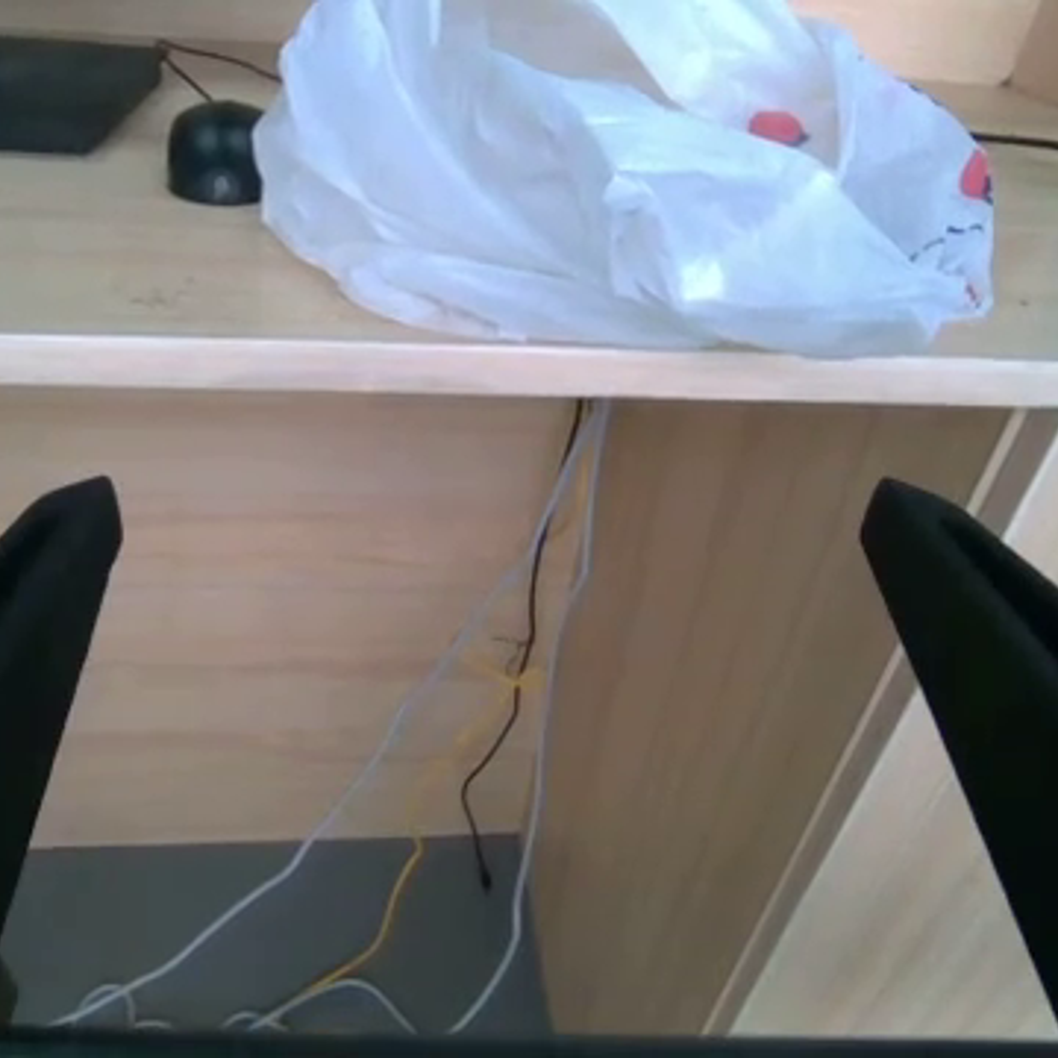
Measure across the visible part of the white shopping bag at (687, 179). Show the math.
Real size ≈ 29.0 cm
Endpoints: (263, 179), (988, 179)
Apparent size = 988 - 263 = 725 px
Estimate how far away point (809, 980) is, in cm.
59.6
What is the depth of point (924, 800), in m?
0.49
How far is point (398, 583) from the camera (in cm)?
92.1
